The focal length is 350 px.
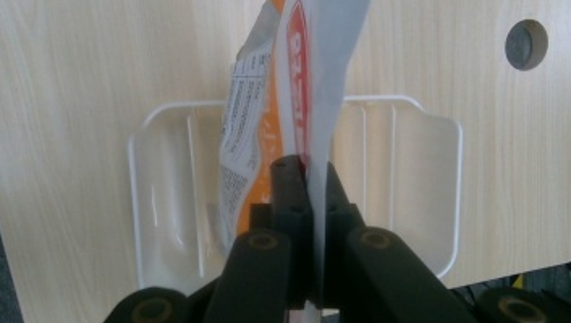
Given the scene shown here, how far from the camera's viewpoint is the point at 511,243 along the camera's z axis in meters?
0.41

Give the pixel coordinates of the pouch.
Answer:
(304,79)

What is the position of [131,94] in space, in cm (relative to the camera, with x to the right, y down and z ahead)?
(-13.3, -5.8, 29.6)

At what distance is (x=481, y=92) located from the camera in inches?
14.56

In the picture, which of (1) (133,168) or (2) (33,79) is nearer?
(1) (133,168)

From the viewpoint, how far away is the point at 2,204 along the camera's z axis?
0.29m

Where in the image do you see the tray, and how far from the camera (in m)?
(426, 191), 0.318 m

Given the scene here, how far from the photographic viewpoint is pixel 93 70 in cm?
28.6

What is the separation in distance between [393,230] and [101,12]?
334 millimetres

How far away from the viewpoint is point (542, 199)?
16.17 inches

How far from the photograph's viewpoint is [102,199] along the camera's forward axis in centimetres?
30.5

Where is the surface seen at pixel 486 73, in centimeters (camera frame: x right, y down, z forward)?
(20.4, -9.0, 36.7)

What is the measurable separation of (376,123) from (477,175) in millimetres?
135

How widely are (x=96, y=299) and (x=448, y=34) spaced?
1.383 feet

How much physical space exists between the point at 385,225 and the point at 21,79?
35.5 cm

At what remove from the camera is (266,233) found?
0.08 meters

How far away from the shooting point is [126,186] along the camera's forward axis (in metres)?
0.31

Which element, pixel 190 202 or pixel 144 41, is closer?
pixel 144 41

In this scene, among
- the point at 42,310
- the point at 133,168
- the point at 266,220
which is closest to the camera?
the point at 266,220
